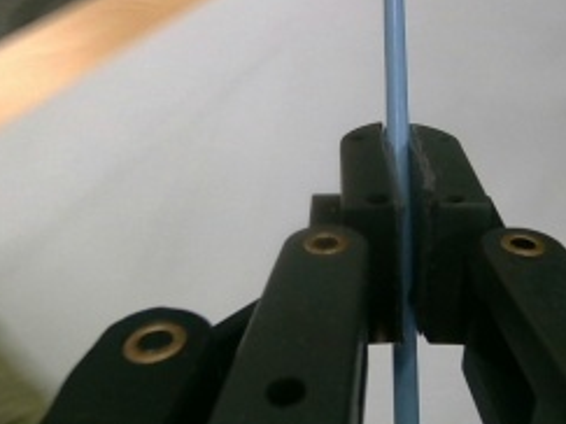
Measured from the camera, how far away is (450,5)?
493 mm

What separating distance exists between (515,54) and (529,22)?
5.7cm

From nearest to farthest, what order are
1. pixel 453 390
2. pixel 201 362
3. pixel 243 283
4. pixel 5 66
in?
pixel 201 362 → pixel 453 390 → pixel 243 283 → pixel 5 66

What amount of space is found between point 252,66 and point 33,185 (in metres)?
0.192

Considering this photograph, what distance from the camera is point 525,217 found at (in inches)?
14.18

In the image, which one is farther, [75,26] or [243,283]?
[75,26]

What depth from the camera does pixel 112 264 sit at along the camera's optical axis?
1.149 feet

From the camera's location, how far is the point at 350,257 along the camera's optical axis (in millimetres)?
77

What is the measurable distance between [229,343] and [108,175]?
1.111 ft

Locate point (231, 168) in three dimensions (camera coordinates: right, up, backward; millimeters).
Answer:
(-36, 32, -390)

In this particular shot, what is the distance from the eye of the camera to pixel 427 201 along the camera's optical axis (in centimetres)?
8.7

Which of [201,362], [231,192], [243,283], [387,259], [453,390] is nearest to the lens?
[201,362]

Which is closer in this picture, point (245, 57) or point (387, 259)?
point (387, 259)

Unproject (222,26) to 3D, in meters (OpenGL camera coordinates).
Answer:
(-0.053, 0.168, -0.474)

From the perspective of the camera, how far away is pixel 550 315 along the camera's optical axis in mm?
61

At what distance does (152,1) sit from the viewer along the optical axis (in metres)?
0.524

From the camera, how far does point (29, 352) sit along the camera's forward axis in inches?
12.61

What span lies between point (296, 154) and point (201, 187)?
0.076 metres

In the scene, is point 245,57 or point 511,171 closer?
point 511,171

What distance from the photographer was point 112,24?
0.506 metres

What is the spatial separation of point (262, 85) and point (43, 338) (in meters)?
0.247

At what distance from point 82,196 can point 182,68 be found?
141 mm

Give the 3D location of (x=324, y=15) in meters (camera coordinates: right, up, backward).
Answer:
(0.041, 0.188, -0.484)
